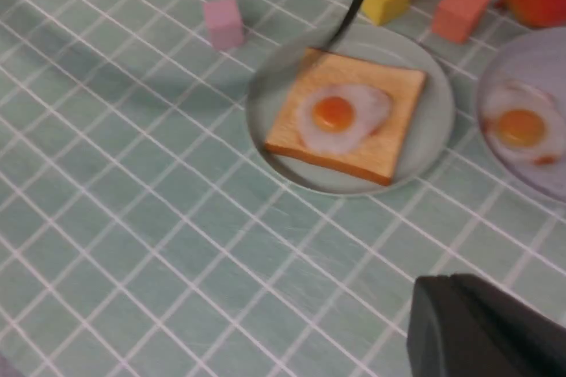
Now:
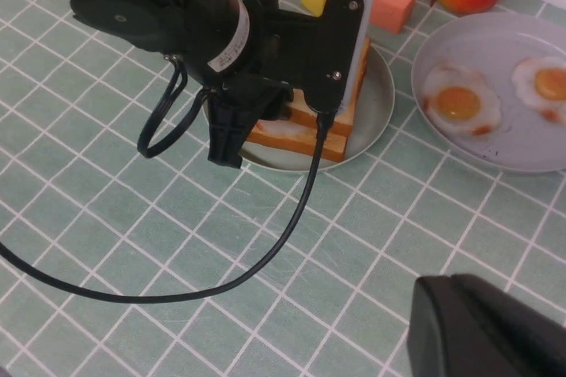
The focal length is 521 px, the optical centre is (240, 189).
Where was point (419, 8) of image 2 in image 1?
[488, 18]
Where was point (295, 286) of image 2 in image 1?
[327, 317]
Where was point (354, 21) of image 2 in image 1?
moved
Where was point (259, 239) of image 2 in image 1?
[293, 264]
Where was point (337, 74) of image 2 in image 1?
moved
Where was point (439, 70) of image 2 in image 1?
[504, 89]
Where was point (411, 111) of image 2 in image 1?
[469, 133]
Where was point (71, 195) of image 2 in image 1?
[103, 203]
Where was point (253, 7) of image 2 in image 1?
moved
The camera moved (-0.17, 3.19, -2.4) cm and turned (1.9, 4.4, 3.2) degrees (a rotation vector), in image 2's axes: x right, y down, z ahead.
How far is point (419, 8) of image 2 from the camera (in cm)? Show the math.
In image 1: (488, 18)
Lens distortion: small
With the camera's turn undone = (488, 18) rotated by (-1.9, -4.4, -3.2) degrees = (429, 30)
Shift in y = 30 - 8 = 22 px
Pixels from centre = 30 - 189 = -159 px
Depth = (focal length * move down - pixels from centre * move ahead) / shift = (521 * 3.19 - (-159) * (-2.4)) / 22 = (1661.99 - 381.6) / 22 = 1280.39 / 22 = 58.2 cm
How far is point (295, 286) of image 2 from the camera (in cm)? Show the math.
In image 1: (327, 317)
Lens distortion: small
With the camera's turn undone = (327, 317) rotated by (-1.9, -4.4, -3.2) degrees = (294, 330)
Shift in y = 330 - 286 = 44 px
Pixels from centre = 330 - 189 = 141 px
Depth = (focal length * move down - pixels from centre * move ahead) / shift = (521 * 3.19 - 141 * (-2.4)) / 44 = (1661.99 - (-338.4)) / 44 = 2000.39 / 44 = 45.5 cm
